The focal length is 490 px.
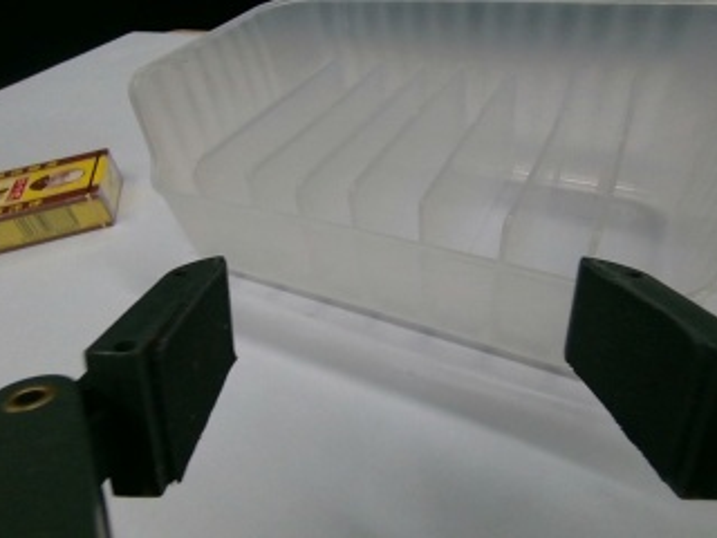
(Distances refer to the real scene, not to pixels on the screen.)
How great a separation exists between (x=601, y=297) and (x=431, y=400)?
10.8cm

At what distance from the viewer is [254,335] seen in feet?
0.721

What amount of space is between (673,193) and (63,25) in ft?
4.388

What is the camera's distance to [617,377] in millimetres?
85

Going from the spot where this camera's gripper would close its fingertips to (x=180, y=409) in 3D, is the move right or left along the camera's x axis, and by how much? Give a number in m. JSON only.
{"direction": "left", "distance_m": 0.035}

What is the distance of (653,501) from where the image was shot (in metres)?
0.152

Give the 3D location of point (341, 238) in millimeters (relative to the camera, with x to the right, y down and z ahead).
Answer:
(-6, -11, 183)

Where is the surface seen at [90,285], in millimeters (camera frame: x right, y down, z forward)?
(-143, 9, 258)

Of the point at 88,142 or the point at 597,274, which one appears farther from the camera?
the point at 88,142

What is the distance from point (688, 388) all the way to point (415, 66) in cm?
23.5

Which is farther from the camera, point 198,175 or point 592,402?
point 198,175

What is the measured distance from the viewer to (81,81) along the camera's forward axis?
1.650 feet

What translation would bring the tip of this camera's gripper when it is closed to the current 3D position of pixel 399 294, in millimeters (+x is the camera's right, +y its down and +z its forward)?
(8, 4, 80)

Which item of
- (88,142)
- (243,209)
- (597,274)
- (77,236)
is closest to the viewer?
(597,274)

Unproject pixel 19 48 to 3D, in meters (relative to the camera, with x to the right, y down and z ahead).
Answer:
(-0.737, -0.480, 1.048)

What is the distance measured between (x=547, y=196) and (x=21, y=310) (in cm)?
28.4

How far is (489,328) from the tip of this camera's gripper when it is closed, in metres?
0.081

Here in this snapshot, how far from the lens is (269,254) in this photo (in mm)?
217

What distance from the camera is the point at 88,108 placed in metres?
0.446

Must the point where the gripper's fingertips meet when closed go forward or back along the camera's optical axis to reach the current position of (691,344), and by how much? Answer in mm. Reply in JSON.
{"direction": "back", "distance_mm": 44}

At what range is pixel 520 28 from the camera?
23.2 cm

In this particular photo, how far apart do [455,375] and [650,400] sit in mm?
118

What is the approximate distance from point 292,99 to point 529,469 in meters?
0.203

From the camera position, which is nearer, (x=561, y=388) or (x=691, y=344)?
(x=691, y=344)

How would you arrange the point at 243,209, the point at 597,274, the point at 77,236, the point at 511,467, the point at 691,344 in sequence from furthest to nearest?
1. the point at 77,236
2. the point at 243,209
3. the point at 511,467
4. the point at 597,274
5. the point at 691,344

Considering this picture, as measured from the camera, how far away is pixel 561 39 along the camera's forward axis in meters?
0.226

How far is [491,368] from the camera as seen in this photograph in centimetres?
19.3
